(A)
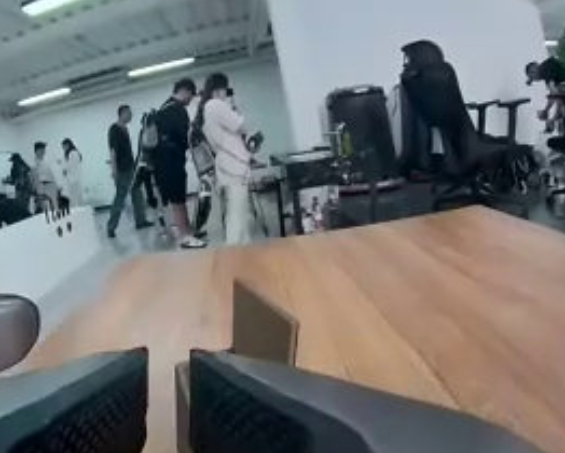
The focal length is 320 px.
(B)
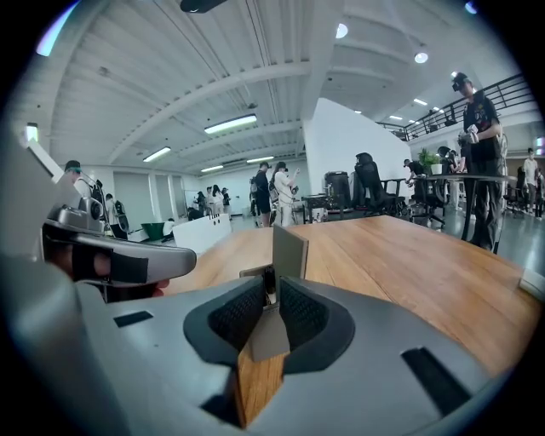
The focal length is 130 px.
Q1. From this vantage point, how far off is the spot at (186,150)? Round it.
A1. 11 feet.

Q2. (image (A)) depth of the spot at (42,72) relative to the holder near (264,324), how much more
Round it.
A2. 11 feet.

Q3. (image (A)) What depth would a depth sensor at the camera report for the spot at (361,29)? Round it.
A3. 10 feet.

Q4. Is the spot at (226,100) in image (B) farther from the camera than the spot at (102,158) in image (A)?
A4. No.

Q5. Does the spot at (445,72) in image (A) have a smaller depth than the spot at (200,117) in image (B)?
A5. Yes.

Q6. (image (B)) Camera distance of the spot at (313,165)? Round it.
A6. 9 feet.

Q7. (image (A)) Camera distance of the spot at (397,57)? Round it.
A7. 11 feet.

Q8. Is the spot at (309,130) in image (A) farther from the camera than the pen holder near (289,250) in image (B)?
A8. Yes.

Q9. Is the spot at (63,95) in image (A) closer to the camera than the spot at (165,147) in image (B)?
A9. No.

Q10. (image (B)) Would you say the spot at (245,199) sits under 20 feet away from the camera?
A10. Yes.

